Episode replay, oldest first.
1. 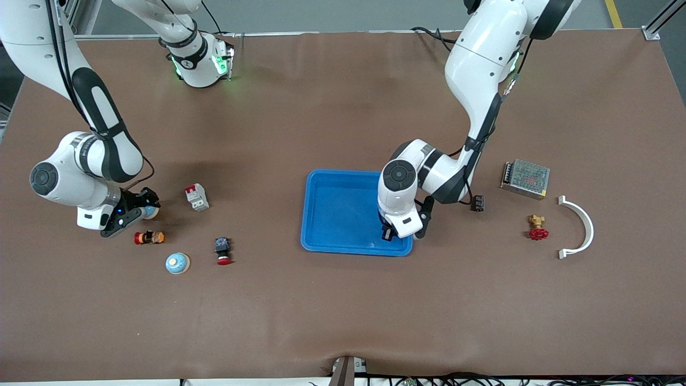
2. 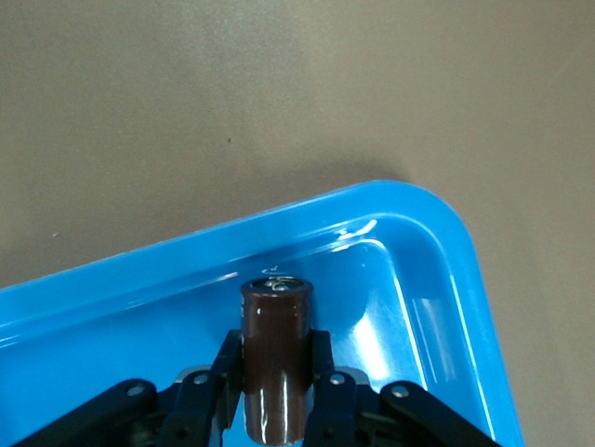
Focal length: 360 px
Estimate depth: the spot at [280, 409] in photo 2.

13 centimetres.

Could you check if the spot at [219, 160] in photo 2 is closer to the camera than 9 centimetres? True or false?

False.

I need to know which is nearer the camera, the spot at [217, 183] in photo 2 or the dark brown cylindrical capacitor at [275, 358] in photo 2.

The dark brown cylindrical capacitor at [275, 358] in photo 2.

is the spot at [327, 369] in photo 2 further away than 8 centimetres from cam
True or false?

True.

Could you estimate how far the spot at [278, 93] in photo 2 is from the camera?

16 centimetres.

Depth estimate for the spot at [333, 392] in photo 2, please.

11 centimetres.

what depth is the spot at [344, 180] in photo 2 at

17 centimetres.

